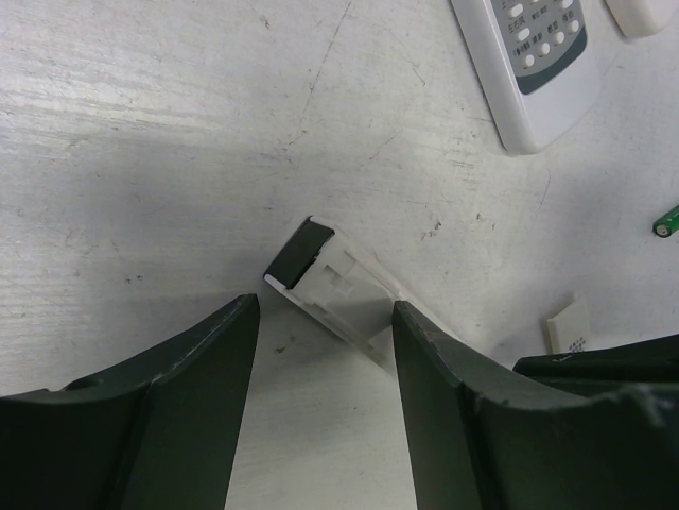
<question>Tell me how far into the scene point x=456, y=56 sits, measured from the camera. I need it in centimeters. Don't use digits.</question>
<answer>seventeen centimetres</answer>
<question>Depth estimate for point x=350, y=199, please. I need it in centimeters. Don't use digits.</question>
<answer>sixteen centimetres</answer>
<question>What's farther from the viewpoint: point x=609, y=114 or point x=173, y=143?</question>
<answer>point x=609, y=114</answer>
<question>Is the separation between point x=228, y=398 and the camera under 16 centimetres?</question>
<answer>yes</answer>
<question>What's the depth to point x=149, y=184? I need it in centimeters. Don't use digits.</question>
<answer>thirteen centimetres</answer>
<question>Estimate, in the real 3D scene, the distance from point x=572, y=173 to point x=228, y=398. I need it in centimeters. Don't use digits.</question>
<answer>twenty centimetres</answer>
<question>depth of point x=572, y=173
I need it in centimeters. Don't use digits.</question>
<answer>twenty-one centimetres</answer>
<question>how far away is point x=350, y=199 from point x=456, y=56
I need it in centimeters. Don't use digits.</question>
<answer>seven centimetres</answer>
